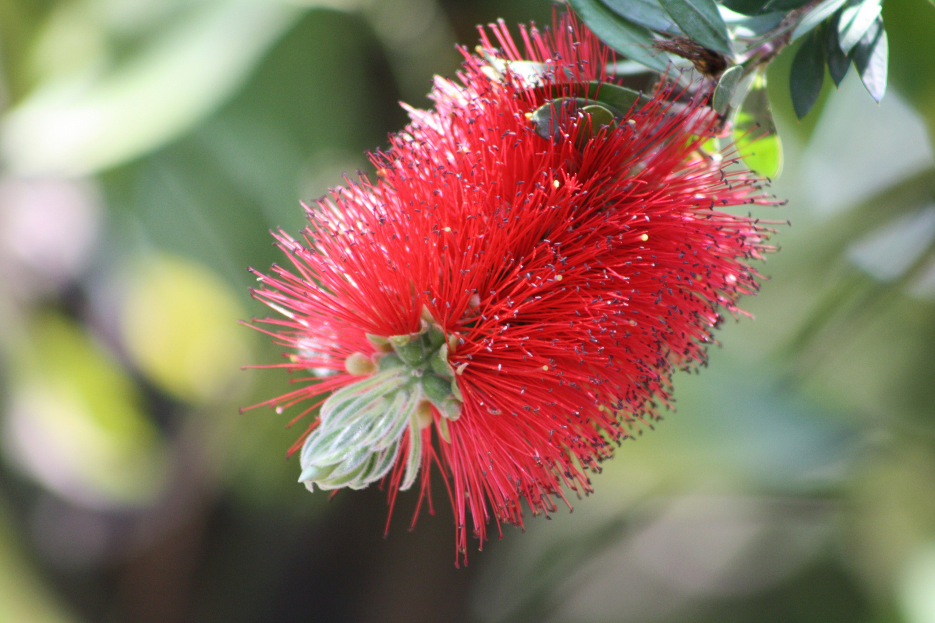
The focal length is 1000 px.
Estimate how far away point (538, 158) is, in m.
0.152
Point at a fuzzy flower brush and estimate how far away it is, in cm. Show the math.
Pixel: (511, 282)
Endpoints: (310, 488), (691, 99)
Size in the image = √((691 - 310)² + (488 - 99)²) = 545 px
Actual size ≈ 8.4 cm
Depth = focal length · actual size / size in the image = 1000 · 8.4 / 545 = 15.4 cm
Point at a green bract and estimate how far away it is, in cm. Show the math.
Pixel: (384, 413)
Endpoints: (312, 488), (451, 340)
Size in the image = √((451 - 312)² + (488 - 340)²) = 203 px
Actual size ≈ 3.1 cm
Depth = focal length · actual size / size in the image = 1000 · 3.1 / 203 = 15.3 cm
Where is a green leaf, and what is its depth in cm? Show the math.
Pixel: (758, 132)
Endpoints: (755, 75), (765, 176)
Size in the image = √((765 - 755)² + (176 - 75)²) = 101 px
Actual size ≈ 1.7 cm
Depth = focal length · actual size / size in the image = 1000 · 1.7 / 101 = 16.8 cm
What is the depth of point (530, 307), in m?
0.152
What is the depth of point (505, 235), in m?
0.150
